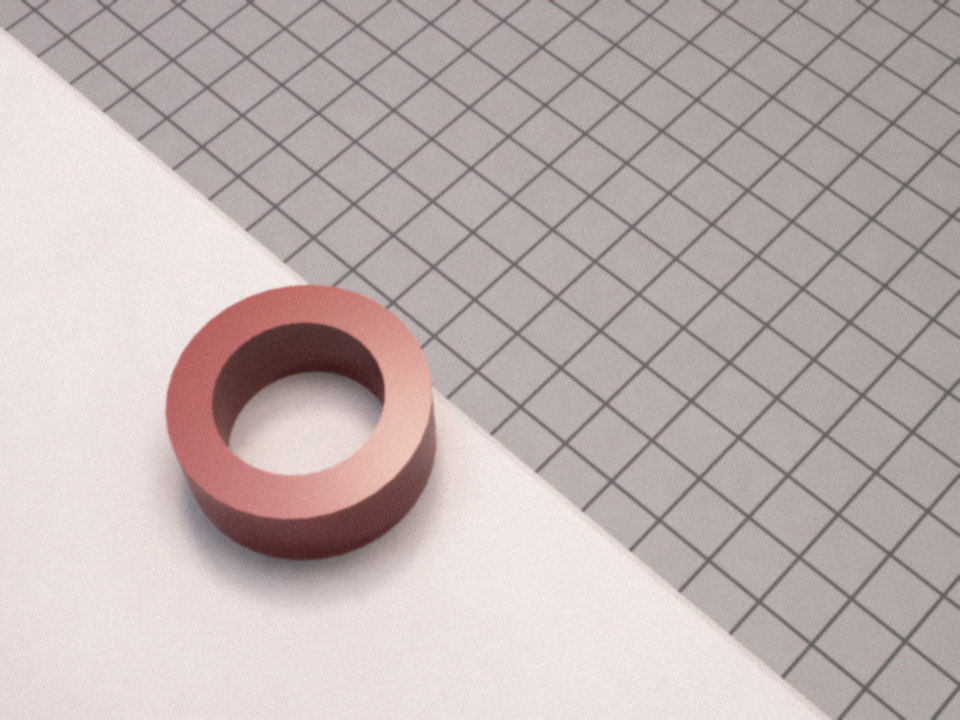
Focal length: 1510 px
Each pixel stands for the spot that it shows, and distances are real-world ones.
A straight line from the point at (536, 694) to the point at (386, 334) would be 2.8 inches long.
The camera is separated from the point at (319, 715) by 10.5 inches.
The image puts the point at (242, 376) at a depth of 11.5 inches.
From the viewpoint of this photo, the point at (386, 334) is 11.2 inches away.
